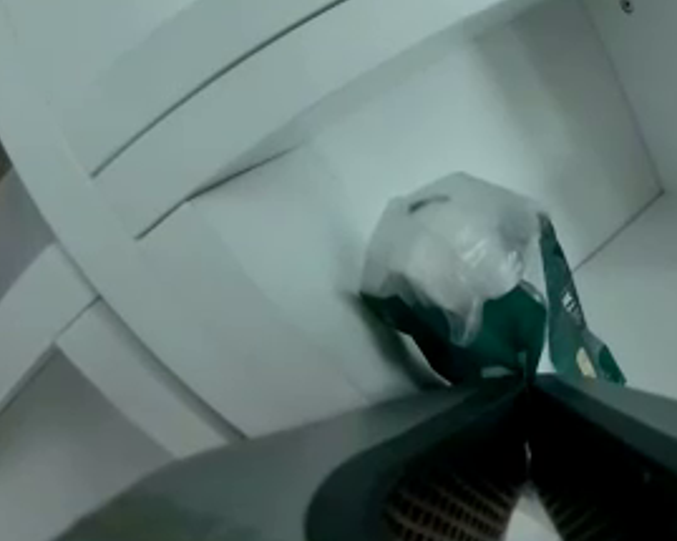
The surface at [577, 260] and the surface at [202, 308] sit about 35 centimeters from each other.
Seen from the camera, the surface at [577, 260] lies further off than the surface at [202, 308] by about 24 centimeters.
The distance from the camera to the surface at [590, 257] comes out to 33 centimeters.
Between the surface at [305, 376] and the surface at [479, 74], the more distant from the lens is the surface at [479, 74].
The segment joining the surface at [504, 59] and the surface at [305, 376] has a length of 29 centimeters.
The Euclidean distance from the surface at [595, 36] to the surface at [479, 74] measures 13 centimeters.
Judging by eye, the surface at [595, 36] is 24 centimeters from the camera.
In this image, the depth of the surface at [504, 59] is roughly 26 centimeters.
